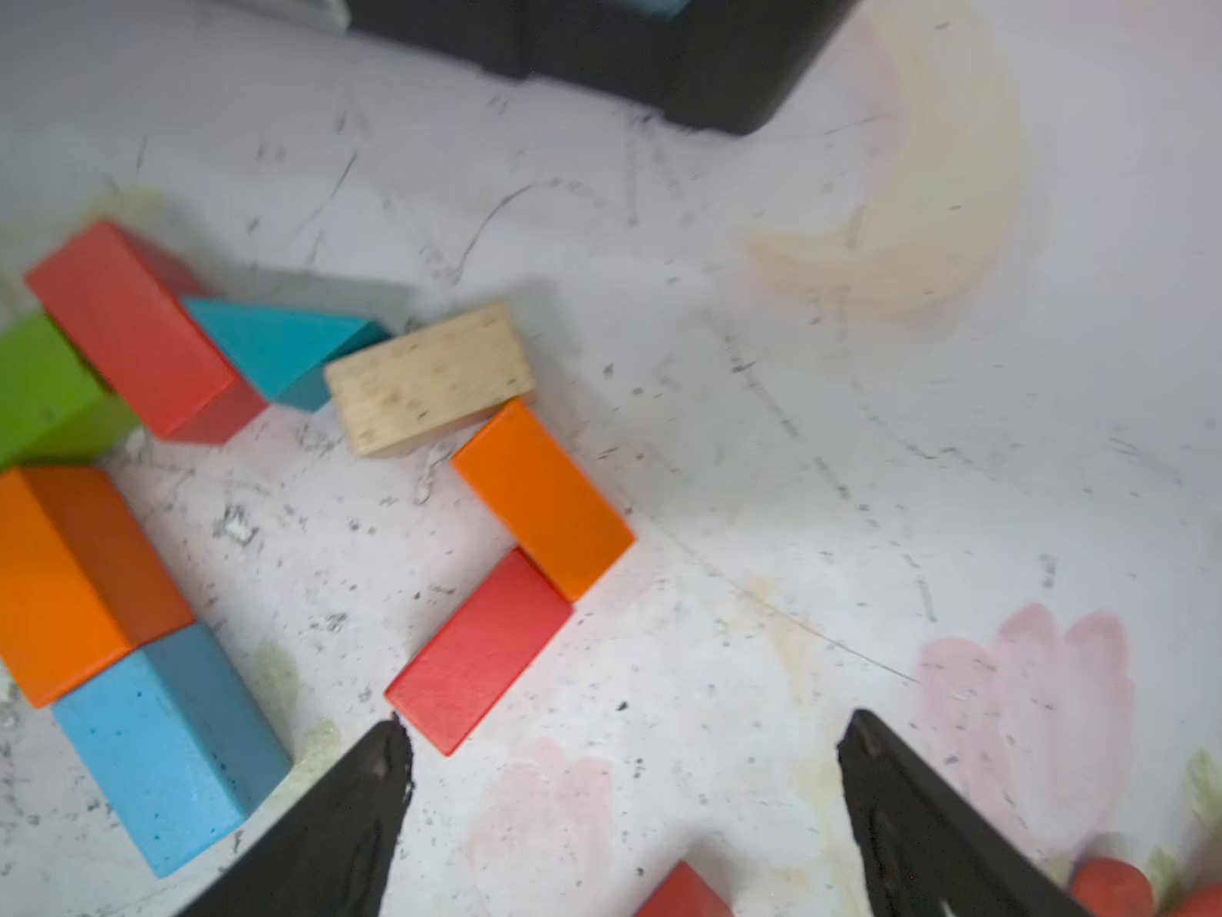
Estimate the camera's range to the light blue block at column 169, row 731. I need it in centimetres. Spell it out.
Fifteen centimetres.
Roughly how long would you say the light blue block at column 169, row 731 is (centimetres)? Spell it out.
Six centimetres.
Next, the distance between the orange block at column 46, row 558 and the light blue block at column 169, row 731. I need it in centimetres. Spell it out.
Six centimetres.
